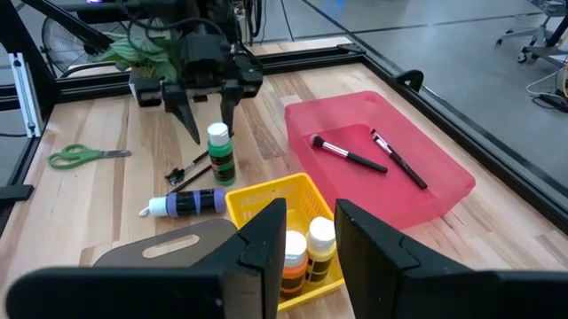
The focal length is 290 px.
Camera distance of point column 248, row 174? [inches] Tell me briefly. Point column 248, row 174 sits 18.4 in from the camera.
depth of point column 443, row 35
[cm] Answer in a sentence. Measured from the camera, point column 443, row 35 is 344.5 cm away.
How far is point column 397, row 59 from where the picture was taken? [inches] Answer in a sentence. The distance between the lens and point column 397, row 59 is 116.8 in.
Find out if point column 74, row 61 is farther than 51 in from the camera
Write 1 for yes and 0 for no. 1
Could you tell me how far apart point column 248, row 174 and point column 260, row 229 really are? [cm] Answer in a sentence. Measured point to point, point column 248, row 174 and point column 260, row 229 are 39.4 cm apart.
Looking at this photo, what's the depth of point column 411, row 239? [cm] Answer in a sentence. Point column 411, row 239 appears at a camera distance of 7.2 cm.
